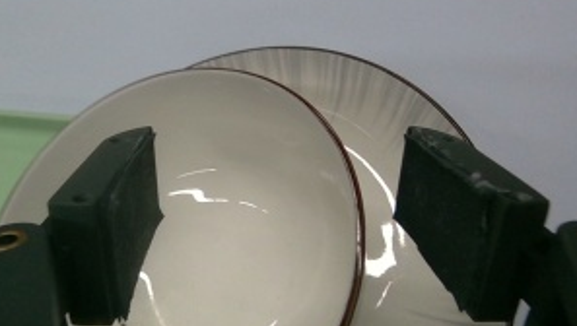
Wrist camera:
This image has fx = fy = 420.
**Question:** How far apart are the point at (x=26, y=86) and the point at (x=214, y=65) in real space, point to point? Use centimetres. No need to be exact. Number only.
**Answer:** 16

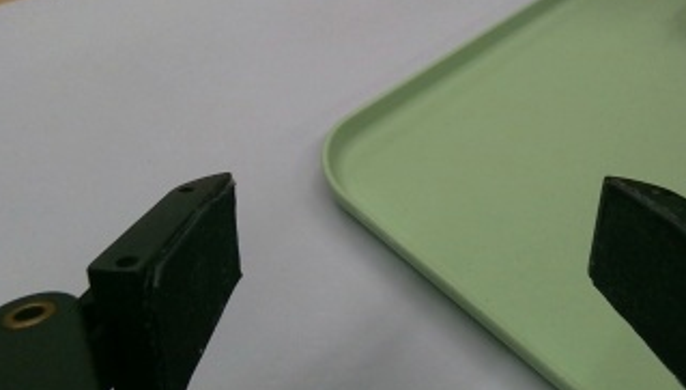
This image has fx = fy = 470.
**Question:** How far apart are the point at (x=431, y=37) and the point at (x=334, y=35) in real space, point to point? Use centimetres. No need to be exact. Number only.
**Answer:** 6

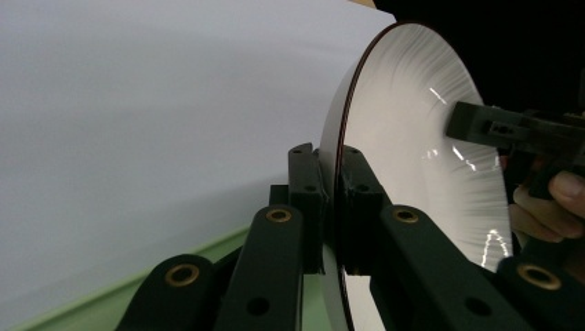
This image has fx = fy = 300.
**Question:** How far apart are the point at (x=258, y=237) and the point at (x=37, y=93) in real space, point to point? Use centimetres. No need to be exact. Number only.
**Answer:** 16

